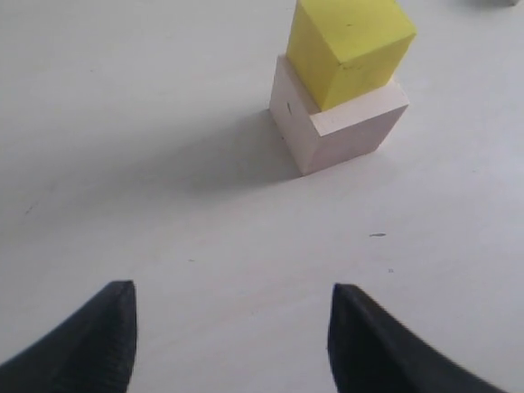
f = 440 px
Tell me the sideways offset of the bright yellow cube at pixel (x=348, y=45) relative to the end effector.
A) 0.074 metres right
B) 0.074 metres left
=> A)
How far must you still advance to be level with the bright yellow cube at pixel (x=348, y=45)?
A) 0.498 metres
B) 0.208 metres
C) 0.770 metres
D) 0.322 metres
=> B)
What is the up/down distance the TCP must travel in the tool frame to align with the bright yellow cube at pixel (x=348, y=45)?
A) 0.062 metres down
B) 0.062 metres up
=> B)
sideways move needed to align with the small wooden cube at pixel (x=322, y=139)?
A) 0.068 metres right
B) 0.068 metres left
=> A)
